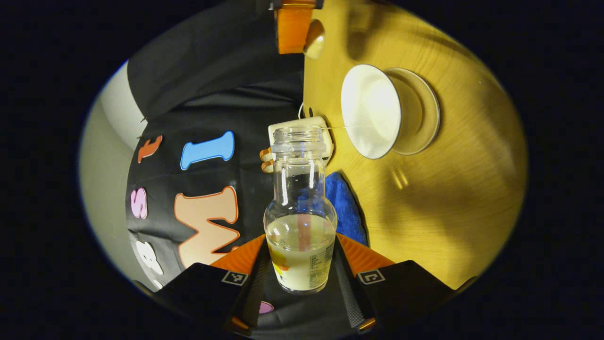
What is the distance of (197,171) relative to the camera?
0.51 m

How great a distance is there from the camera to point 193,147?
55.7 cm

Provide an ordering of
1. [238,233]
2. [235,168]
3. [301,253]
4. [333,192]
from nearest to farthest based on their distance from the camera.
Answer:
[301,253] < [333,192] < [238,233] < [235,168]

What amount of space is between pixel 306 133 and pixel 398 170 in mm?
139

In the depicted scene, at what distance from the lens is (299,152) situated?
9.4cm

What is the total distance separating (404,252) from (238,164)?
1.844 ft

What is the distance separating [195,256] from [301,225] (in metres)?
0.57

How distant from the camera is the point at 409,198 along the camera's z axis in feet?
0.48

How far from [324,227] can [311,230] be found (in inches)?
0.41

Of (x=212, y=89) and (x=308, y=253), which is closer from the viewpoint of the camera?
(x=308, y=253)

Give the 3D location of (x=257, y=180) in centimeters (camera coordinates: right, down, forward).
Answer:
(-15.4, 2.6, 51.1)

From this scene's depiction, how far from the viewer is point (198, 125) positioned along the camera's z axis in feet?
1.96

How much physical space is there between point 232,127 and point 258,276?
2.161 feet

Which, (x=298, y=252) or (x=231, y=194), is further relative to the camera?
(x=231, y=194)

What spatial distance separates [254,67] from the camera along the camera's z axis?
0.45 metres

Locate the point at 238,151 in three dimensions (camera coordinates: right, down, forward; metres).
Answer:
(-0.246, -0.099, 0.548)

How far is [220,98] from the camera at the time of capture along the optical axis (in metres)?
0.61

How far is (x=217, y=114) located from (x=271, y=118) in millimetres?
291

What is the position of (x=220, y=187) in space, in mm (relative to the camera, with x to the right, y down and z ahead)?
(-296, 58, 494)

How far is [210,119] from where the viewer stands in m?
0.61

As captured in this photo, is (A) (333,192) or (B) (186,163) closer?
(A) (333,192)

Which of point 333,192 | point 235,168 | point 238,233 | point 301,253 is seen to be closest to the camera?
point 301,253

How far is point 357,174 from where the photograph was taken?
27.6cm
